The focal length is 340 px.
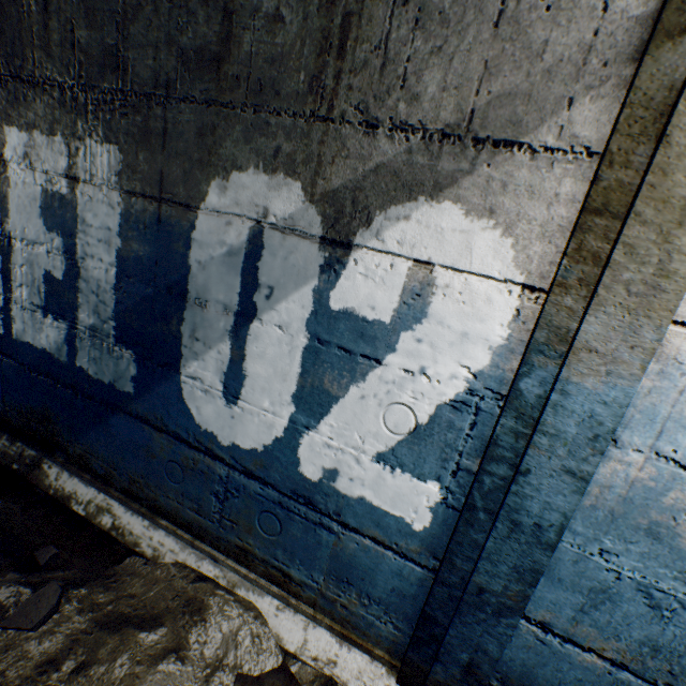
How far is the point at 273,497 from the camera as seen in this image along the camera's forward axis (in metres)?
1.37

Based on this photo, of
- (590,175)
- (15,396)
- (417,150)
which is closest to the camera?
(590,175)

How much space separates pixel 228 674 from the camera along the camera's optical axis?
1273 millimetres

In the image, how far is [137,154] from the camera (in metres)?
1.30

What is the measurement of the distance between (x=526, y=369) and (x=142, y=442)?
1.63 metres

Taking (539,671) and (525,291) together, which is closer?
(525,291)

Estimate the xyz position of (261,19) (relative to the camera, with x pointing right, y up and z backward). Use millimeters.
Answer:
(-248, 976, -1036)

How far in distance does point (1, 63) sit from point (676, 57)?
237 centimetres

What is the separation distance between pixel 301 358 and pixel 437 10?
3.40 feet

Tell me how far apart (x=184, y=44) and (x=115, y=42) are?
327 mm

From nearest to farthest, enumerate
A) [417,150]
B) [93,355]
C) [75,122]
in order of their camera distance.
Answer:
1. [417,150]
2. [75,122]
3. [93,355]

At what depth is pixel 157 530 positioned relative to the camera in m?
1.63

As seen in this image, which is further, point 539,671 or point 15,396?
point 15,396

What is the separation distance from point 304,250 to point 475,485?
91 cm

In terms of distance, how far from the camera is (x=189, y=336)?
4.52ft

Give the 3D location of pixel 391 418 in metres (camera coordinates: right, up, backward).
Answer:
(0.16, -0.25, -1.13)

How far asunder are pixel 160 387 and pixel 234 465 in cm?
47

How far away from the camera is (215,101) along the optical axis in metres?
1.15

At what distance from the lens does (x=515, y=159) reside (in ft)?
2.88

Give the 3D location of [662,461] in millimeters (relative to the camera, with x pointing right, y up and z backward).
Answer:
(824, -305, -883)

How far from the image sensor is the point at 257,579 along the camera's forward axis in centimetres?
147

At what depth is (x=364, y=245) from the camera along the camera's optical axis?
1058mm
